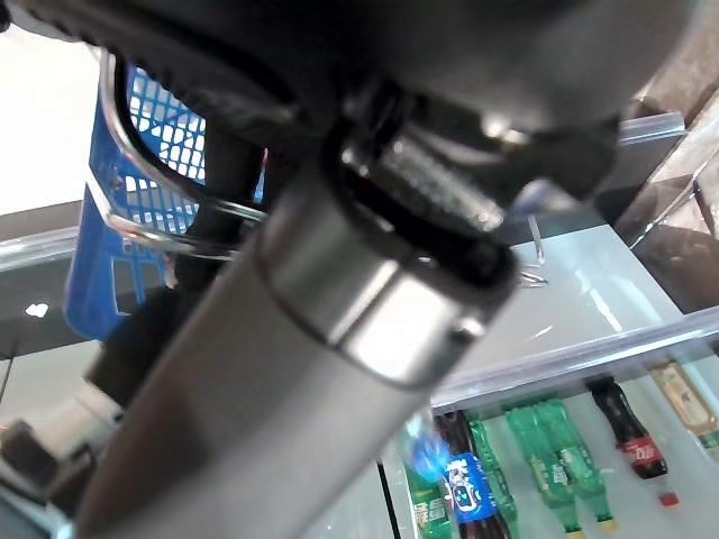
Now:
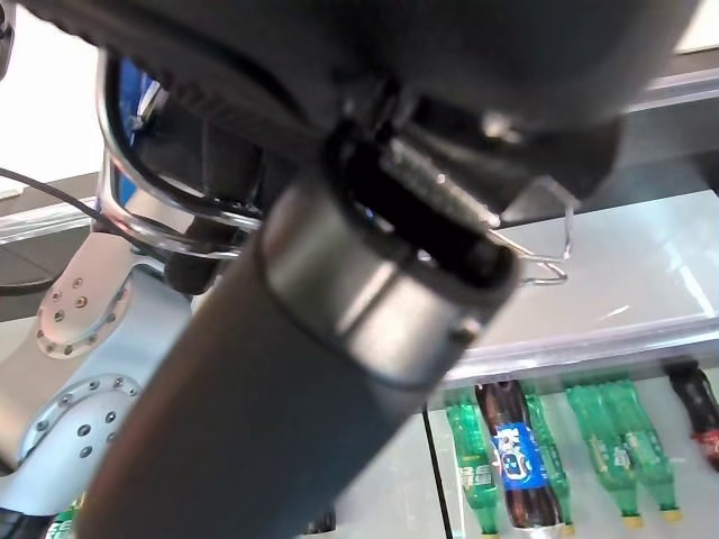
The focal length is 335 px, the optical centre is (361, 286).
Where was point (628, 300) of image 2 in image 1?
[550, 323]
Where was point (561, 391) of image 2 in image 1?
[501, 414]
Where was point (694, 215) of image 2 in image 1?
[597, 245]
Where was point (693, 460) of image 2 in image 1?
[620, 469]
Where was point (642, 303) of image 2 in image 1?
[561, 326]
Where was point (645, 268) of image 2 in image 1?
[561, 294]
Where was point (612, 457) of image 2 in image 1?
[552, 475]
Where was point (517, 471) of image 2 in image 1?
[468, 502]
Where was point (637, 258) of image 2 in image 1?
[554, 286]
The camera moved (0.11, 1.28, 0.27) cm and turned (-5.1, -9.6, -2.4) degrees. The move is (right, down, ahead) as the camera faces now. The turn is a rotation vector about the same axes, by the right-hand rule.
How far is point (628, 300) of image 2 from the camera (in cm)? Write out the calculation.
Match in image 1: (550, 323)
Lens distortion: small
Corrected for the turn = (550, 323) rotated by (5.1, 9.6, 2.4) degrees = (629, 306)
Parallax in y = 306 - 300 = 6 px, too small to triangulate
Depth by eye ≈ 72.5 cm
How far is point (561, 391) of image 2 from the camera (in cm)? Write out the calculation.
Match in image 1: (501, 414)
Lens distortion: small
Corrected for the turn = (501, 414) rotated by (5.1, 9.6, 2.4) degrees = (561, 398)
Parallax in y = 398 - 391 = 7 px, too small to triangulate
Depth by eye ≈ 64.8 cm
